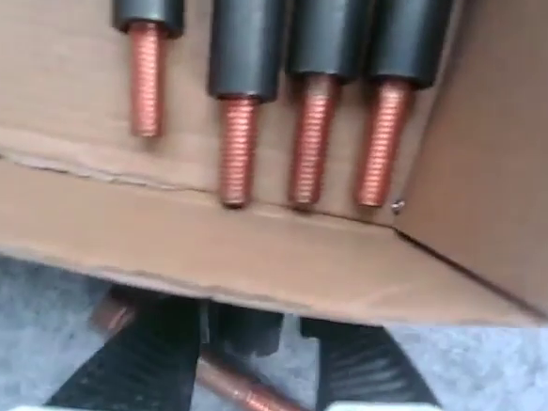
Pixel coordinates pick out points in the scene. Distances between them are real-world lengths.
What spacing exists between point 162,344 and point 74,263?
3.9 centimetres

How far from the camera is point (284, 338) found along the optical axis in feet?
0.405

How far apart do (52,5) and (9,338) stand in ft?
0.326

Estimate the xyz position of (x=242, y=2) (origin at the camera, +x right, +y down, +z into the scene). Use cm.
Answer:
(-0.7, -4.6, 9.7)

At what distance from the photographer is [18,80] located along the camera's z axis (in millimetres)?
119

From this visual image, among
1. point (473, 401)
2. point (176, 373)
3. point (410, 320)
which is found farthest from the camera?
point (473, 401)

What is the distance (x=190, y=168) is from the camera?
119 mm

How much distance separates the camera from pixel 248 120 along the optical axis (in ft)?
0.349

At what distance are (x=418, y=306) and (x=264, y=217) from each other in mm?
53

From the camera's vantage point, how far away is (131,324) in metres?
0.102

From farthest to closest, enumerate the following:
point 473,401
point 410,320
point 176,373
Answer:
point 473,401 → point 176,373 → point 410,320

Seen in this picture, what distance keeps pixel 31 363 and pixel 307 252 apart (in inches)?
4.05

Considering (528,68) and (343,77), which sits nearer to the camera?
(528,68)

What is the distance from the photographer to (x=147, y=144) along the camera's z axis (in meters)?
0.119

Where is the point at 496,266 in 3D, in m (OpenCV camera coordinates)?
(0.037, 0.010, 0.071)

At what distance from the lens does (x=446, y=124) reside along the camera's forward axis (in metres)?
0.099

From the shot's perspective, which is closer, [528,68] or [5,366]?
[528,68]

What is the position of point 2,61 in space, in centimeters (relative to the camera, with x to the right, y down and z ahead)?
(-7.6, -4.0, 11.9)

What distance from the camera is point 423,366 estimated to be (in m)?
0.123

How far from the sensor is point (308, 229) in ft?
0.345

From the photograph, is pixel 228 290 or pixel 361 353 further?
pixel 361 353
